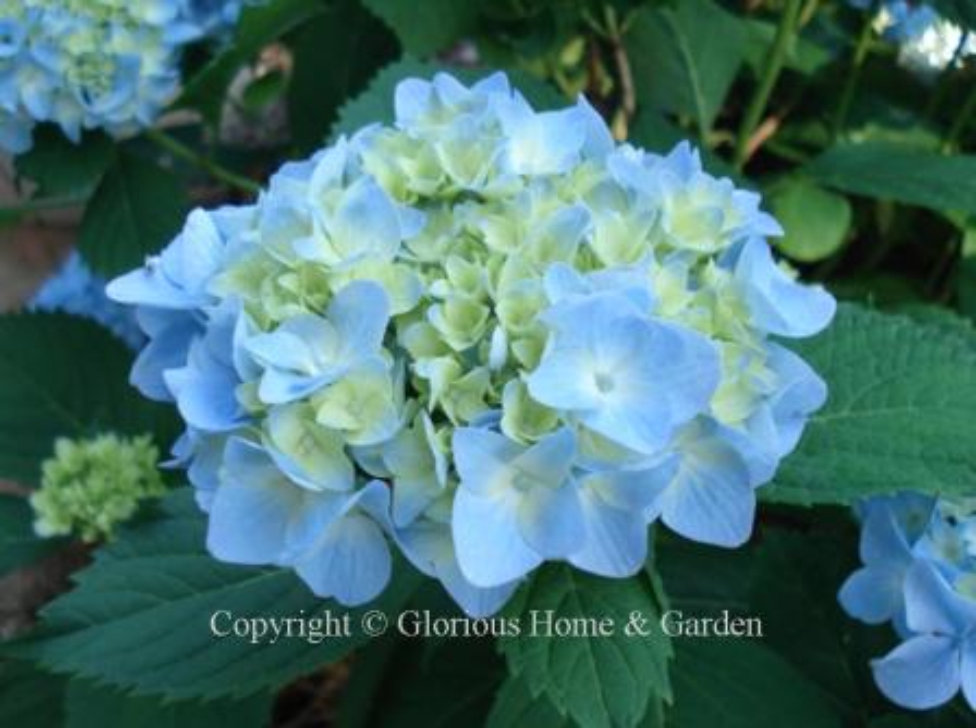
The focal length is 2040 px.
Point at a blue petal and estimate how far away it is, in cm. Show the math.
Location: (447, 569)
Edge pixels: (406, 528), (495, 611)
Apparent span = sqrt((495 - 406)^2 + (611 - 528)^2) = 122 px
True span ≈ 2.4 cm
Depth = focal length * true span / apparent span = 2040 * 2.4 / 122 = 40.1 cm
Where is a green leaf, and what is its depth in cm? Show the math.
Location: (177, 611)
Edge pixels: (11, 646), (395, 611)
Apparent span = sqrt((395 - 11)^2 + (646 - 611)^2) = 386 px
True span ≈ 9.4 cm
Depth = focal length * true span / apparent span = 2040 * 9.4 / 386 = 49.7 cm
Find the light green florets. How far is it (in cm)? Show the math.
Location: (94, 484)
Edge pixels: (35, 519), (157, 452)
Apparent span = sqrt((157 - 35)^2 + (519 - 452)^2) = 139 px
True span ≈ 4.1 cm
Depth = focal length * true span / apparent span = 2040 * 4.1 / 139 = 60.2 cm
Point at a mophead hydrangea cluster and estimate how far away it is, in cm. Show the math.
Location: (476, 349)
Edge pixels: (136, 369), (828, 317)
Apparent span = sqrt((828 - 136)^2 + (369 - 317)^2) = 694 px
True span ≈ 14.0 cm
Depth = focal length * true span / apparent span = 2040 * 14.0 / 694 = 41.2 cm
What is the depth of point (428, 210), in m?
0.433
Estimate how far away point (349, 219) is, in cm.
41.9
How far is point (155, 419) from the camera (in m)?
0.676
